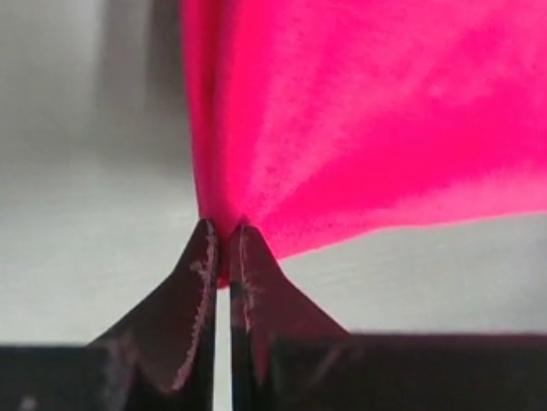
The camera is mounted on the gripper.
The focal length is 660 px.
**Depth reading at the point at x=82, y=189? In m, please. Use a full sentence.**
The point at x=82, y=189 has a depth from the camera of 0.16 m.

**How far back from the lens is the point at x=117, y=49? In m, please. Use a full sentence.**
From the look of it, the point at x=117, y=49 is 0.15 m from the camera.

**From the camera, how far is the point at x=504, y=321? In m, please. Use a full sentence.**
The distance from the camera to the point at x=504, y=321 is 0.31 m.

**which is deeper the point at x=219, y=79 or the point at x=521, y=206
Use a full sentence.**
Seen from the camera, of the point at x=219, y=79 and the point at x=521, y=206 the further one is the point at x=521, y=206.

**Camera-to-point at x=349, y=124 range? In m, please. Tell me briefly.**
The point at x=349, y=124 sits 0.17 m from the camera.

